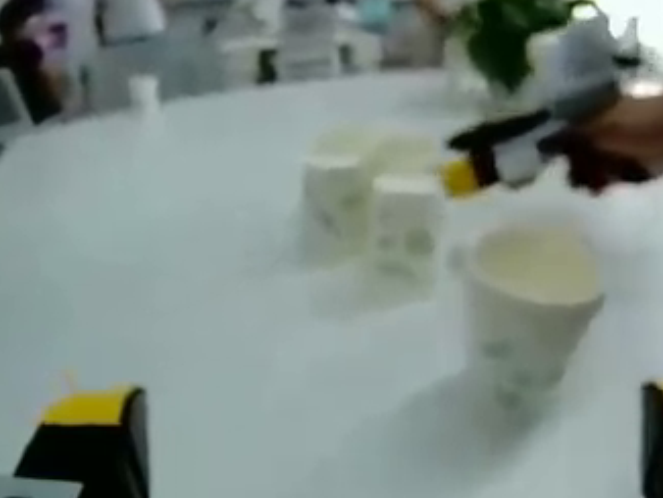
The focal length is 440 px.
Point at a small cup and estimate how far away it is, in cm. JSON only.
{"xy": [404, 250], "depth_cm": 31.4}
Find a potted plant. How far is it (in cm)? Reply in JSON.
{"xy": [494, 25], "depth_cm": 79.7}
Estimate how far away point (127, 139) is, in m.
0.719
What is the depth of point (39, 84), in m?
1.561
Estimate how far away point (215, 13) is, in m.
4.589
